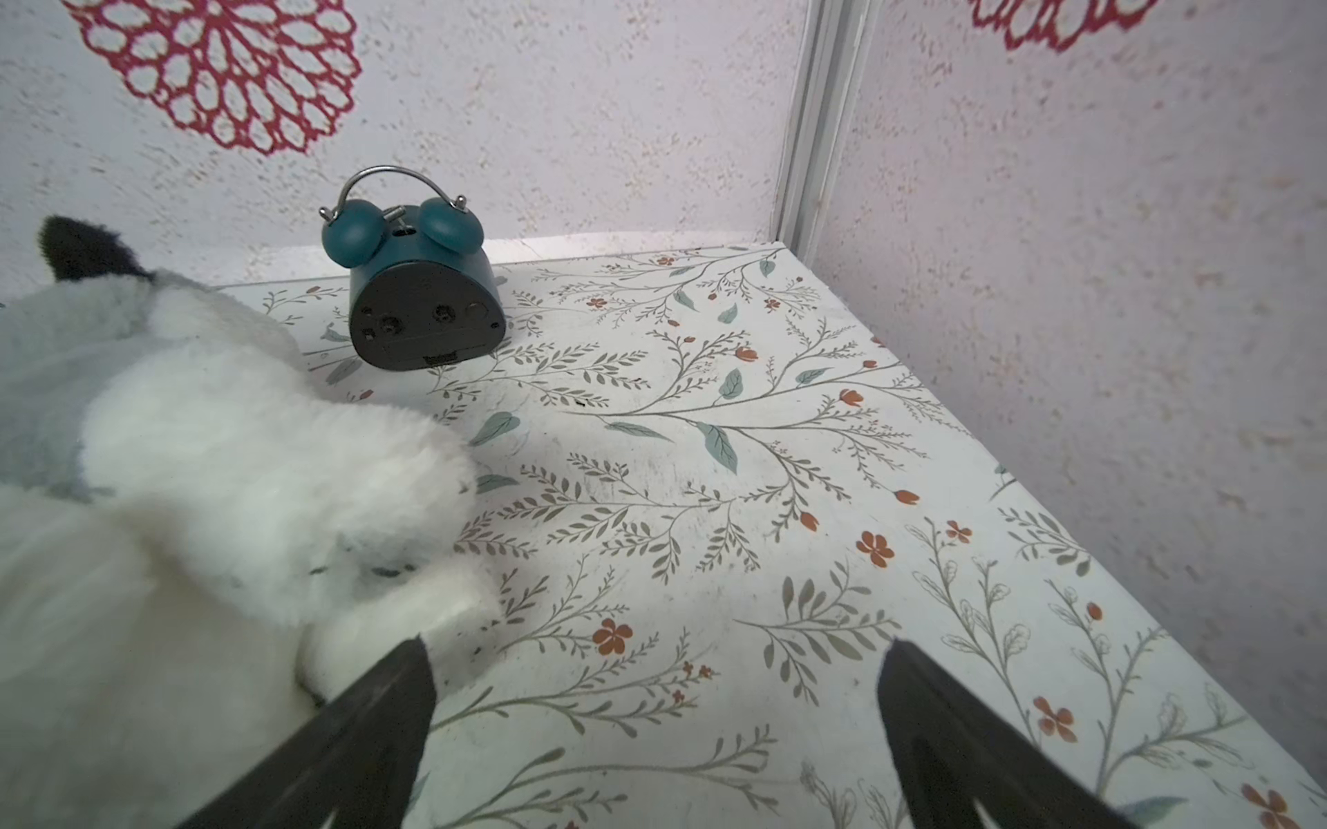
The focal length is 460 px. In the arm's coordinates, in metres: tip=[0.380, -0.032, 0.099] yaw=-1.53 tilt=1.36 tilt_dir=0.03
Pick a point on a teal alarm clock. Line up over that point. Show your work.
Teal alarm clock: pixel (426, 318)
Going straight down, the gripper lands at: (656, 799)
Gap right in the image ≈ -0.139 m
Gap up in the image ≈ 0.204 m
Image right, in the arm's axes = (cos(yaw), sin(yaw)) = (cos(-1.53), sin(-1.53)) = (0.041, -0.999)
Image up, in the arm's axes = (-sin(yaw), cos(yaw)) = (0.999, 0.041)
Move = gap right × image right + gap up × image up = -0.139 × (0.041, -0.999) + 0.204 × (0.999, 0.041) = (0.198, 0.147) m
Target = tip + move = (0.380, -0.032) + (0.198, 0.147) = (0.578, 0.115) m
Length of the move = √(0.198² + 0.147²) = 0.247 m
Lined up before the move (within 0.02 m)? 0.247 ≥ 0.02, so no
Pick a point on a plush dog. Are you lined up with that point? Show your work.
Plush dog: pixel (232, 519)
Going straight down, the gripper lands at: (656, 799)
Gap right in the image ≈ -0.088 m
Gap up in the image ≈ 0.019 m
Image right, in the arm's axes = (cos(yaw), sin(yaw)) = (cos(-1.53), sin(-1.53)) = (0.041, -0.999)
Image up, in the arm's axes = (-sin(yaw), cos(yaw)) = (0.999, 0.041)
Move = gap right × image right + gap up × image up = -0.088 × (0.041, -0.999) + 0.019 × (0.999, 0.041) = (0.015, 0.089) m
Target = tip + move = (0.380, -0.032) + (0.015, 0.089) = (0.395, 0.057) m
Length of the move = √(0.015² + 0.089²) = 0.090 m
Lined up (within 0.02 m)? 0.090 ≥ 0.02, so no
